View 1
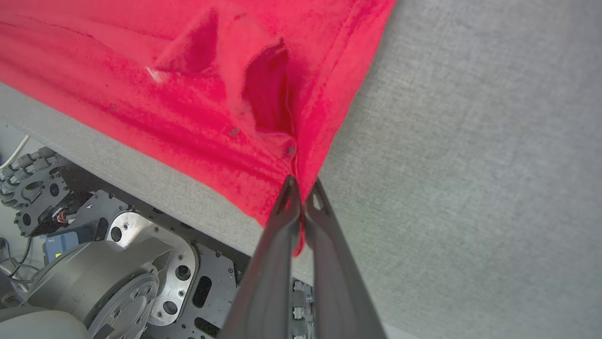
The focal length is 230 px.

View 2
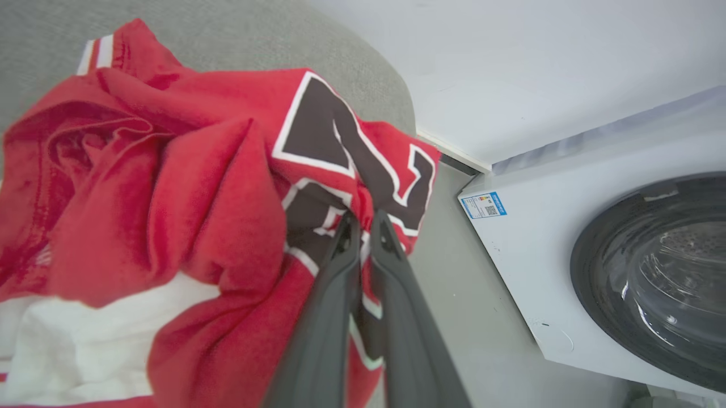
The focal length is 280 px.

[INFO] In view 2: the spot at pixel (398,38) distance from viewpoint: 455 mm
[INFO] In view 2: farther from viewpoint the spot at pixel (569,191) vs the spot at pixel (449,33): the spot at pixel (569,191)
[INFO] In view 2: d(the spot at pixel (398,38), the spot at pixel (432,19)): 60 mm
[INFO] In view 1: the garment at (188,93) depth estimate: 138 mm
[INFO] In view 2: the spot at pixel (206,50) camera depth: 184 mm
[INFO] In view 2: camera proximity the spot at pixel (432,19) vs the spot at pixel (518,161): the spot at pixel (432,19)
